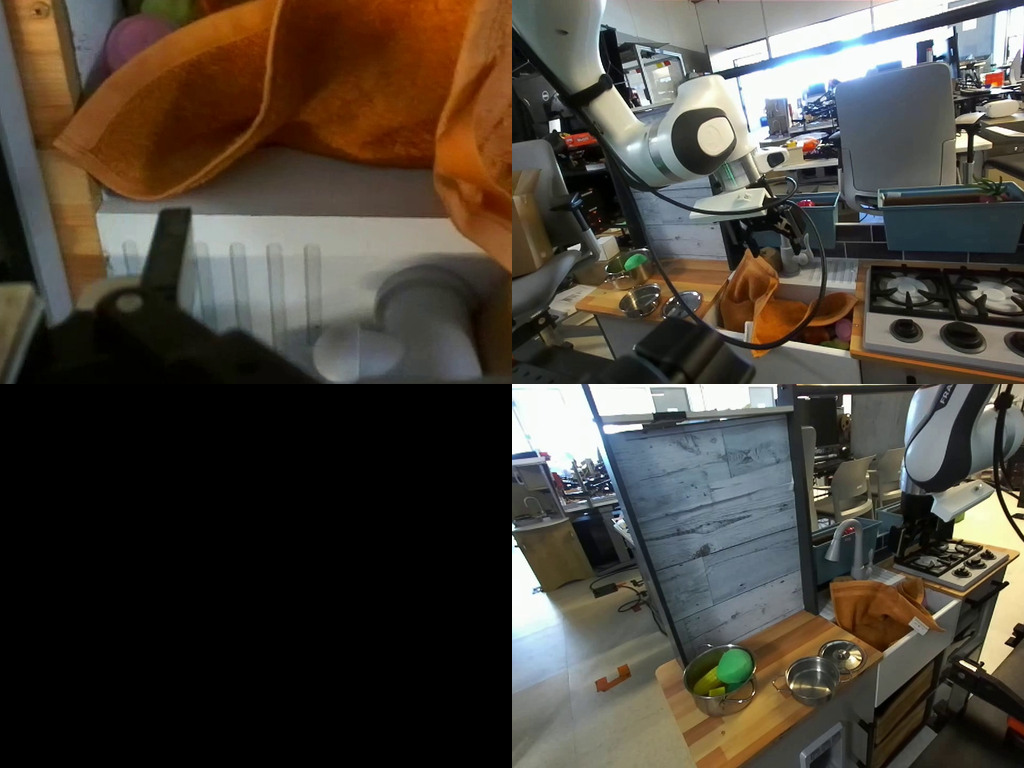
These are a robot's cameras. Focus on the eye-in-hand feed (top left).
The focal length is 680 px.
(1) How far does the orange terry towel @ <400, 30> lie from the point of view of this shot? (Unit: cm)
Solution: Looks like 32.4 centimeters.
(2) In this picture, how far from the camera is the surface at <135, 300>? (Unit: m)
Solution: 0.115 meters, roughly.
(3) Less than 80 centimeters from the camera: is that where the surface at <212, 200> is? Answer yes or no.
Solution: Yes
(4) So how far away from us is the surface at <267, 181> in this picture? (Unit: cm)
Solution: Estimated at 35.1 centimeters.
